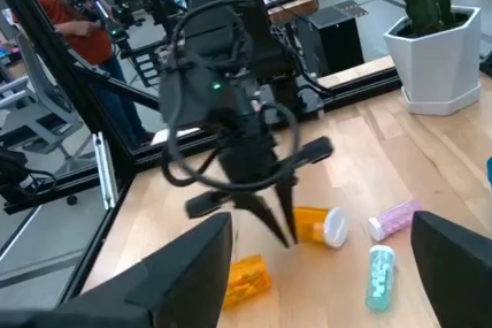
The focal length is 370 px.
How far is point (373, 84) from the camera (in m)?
0.757
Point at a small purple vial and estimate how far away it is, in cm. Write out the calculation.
Location: (393, 221)
Edges: (370, 231), (419, 207)
Size in pixels = sqrt((419 - 370)^2 + (231 - 207)^2) = 55 px
Real size ≈ 6.6 cm
Distance = focal length * real size / size in pixels = 370 * 6.6 / 55 = 44.4 cm
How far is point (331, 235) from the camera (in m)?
0.433
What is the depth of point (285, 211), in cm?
43.8
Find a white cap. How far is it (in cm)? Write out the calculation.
Location: (335, 223)
Edges: (335, 207), (335, 246)
Size in pixels = 246 - 207 = 39 px
Real size ≈ 4.6 cm
Distance = focal length * real size / size in pixels = 370 * 4.6 / 39 = 43.6 cm
